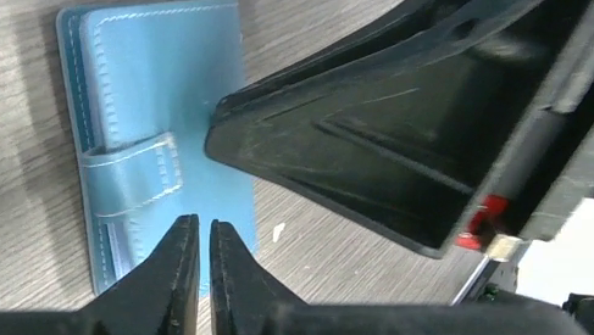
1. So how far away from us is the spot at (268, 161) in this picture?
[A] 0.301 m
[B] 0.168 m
[B] 0.168 m
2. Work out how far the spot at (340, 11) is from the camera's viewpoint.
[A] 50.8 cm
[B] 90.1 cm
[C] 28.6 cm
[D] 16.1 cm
[C] 28.6 cm
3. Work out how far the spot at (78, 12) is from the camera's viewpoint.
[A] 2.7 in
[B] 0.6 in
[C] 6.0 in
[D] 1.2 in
[C] 6.0 in
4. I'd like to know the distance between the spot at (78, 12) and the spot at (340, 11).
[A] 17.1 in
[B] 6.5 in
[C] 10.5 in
[B] 6.5 in
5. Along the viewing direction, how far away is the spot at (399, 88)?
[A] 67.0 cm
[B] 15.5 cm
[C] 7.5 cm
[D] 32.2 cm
[B] 15.5 cm
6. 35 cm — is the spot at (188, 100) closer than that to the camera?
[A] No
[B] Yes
[B] Yes
